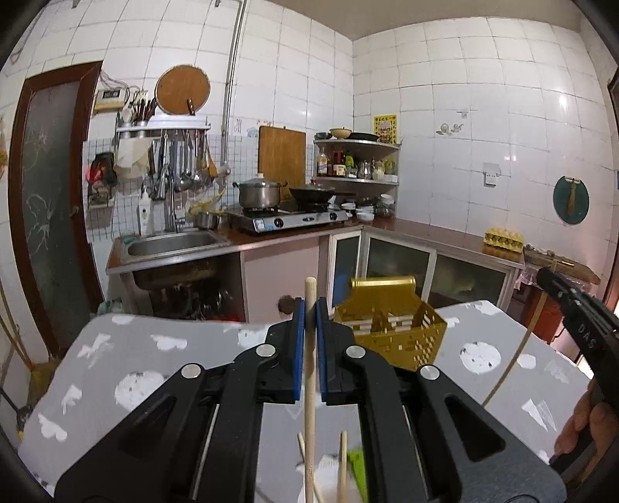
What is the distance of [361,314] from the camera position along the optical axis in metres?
0.340

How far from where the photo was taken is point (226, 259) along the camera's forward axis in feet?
3.734

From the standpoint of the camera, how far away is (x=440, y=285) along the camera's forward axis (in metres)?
1.289

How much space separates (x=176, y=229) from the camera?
4.057 feet

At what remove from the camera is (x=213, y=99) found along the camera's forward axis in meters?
1.262

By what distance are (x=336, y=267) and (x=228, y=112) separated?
1.266 m

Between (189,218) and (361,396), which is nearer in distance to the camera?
(361,396)

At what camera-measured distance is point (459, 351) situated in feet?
1.240

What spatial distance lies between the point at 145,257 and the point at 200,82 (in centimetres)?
114.8

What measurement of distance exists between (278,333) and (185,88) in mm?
1623

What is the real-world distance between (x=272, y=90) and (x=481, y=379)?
1970 millimetres

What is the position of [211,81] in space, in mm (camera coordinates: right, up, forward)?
(-649, 1094, 1206)

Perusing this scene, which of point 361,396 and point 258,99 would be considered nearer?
point 361,396

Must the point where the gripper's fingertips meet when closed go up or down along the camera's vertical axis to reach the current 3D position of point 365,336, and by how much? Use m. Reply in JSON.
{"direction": "down", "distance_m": 0.072}

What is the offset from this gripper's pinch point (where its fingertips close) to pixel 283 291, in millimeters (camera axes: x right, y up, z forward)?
(-149, -227, 1221)

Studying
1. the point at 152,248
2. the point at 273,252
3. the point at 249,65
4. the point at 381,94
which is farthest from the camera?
the point at 381,94

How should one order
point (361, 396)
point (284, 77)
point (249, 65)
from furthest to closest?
point (284, 77) → point (249, 65) → point (361, 396)

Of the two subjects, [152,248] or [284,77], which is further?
[284,77]

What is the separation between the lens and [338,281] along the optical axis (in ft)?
5.293

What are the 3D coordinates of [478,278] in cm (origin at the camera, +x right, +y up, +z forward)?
(95.6, -18.1, 109.6)

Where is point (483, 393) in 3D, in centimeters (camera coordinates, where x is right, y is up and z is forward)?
(29.2, -24.6, 26.1)

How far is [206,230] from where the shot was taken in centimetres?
131.2

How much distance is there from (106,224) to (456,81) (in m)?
2.675

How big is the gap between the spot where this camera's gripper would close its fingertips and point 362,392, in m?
0.073

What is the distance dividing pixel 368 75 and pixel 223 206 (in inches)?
74.71

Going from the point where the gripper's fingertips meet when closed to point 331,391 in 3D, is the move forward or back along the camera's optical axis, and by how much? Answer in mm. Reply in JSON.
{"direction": "back", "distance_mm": 70}

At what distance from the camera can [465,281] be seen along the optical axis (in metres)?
1.169
